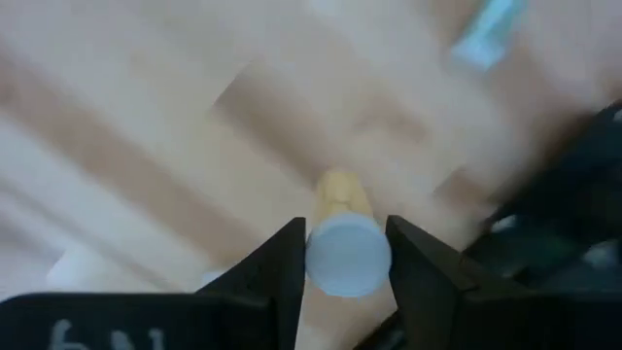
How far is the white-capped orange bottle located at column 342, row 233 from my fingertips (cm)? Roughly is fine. 2 cm.
